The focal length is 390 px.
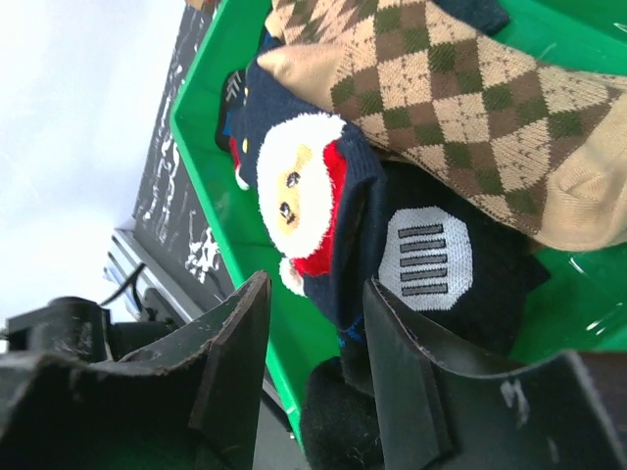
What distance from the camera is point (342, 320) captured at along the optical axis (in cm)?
15.9

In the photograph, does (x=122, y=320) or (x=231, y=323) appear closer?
(x=231, y=323)

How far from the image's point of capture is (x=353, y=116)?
0.18 metres

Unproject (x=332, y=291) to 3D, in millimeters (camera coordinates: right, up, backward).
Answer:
(6, -21, -152)

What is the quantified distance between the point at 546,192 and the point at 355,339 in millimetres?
99

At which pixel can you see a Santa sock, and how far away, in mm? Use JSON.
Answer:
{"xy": [305, 187], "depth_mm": 152}

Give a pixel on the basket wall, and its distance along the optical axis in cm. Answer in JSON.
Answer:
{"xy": [211, 187], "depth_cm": 31.3}

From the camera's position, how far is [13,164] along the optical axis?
53.6 centimetres

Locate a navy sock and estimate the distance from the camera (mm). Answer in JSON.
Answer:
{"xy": [426, 258], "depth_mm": 174}

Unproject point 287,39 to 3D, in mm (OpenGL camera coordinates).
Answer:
(-21, 138, -264)

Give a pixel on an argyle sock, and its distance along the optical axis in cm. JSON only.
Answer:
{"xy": [441, 109], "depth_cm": 17.1}

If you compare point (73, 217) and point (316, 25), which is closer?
point (316, 25)

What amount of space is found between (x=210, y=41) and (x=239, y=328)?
1.039 feet

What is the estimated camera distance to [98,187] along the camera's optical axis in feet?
2.01

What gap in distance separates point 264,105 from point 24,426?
0.18 metres

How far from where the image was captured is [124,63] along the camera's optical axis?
0.57 metres

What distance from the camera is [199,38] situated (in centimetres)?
49.7

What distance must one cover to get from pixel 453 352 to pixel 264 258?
21.1 cm

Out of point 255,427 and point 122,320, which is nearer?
point 255,427

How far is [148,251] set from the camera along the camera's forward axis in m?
0.55

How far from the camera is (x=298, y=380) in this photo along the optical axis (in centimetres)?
21.5
